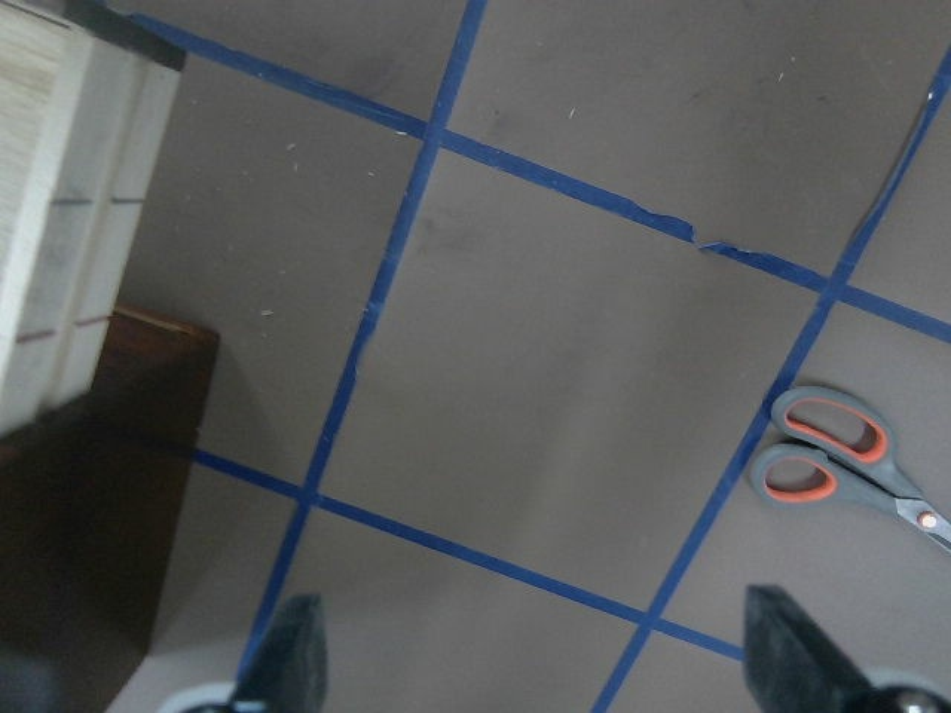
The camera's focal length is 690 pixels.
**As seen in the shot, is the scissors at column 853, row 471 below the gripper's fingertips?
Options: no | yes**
no

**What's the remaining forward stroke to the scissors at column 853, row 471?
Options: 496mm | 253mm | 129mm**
253mm

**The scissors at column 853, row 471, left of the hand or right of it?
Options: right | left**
right

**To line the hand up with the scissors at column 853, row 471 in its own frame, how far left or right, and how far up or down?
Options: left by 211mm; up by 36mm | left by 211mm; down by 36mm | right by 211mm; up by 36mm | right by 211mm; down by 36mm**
right by 211mm; down by 36mm

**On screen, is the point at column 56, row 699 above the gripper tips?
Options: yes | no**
no

